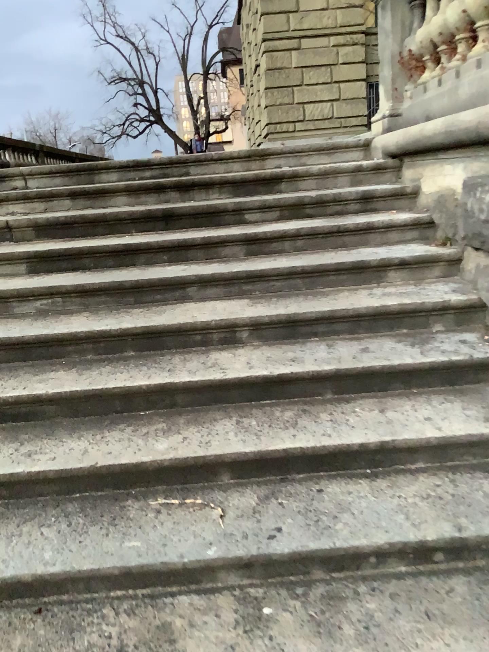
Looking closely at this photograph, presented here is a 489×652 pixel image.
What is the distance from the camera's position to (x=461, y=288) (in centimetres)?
242

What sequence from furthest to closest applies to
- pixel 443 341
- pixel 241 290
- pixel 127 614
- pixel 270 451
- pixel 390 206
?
pixel 390 206, pixel 241 290, pixel 443 341, pixel 270 451, pixel 127 614

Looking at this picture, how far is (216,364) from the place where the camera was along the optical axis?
7.09 ft

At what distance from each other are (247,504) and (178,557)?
0.27 m

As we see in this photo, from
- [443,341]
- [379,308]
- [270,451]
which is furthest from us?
[379,308]

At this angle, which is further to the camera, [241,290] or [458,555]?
[241,290]

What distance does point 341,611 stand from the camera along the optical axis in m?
1.47

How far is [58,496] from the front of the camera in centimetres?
181

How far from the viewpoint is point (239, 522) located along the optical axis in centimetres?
164

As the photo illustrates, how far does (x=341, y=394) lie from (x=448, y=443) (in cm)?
43

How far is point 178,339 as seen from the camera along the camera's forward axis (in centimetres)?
240

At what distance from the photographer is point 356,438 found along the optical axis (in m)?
1.81

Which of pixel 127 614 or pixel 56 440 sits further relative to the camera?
pixel 56 440

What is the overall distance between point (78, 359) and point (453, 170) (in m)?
1.89

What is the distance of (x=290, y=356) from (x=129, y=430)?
69 centimetres

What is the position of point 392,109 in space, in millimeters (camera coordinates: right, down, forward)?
(1033, -1453, 3738)

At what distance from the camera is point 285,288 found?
254 centimetres

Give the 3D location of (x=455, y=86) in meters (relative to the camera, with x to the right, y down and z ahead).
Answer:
(1.10, -1.20, 2.78)

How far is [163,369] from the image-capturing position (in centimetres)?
214

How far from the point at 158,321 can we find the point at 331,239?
1065 millimetres

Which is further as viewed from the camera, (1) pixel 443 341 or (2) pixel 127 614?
(1) pixel 443 341

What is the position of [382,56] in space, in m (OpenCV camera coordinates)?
(0.98, -1.86, 3.80)

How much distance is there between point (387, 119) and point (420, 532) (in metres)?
3.10
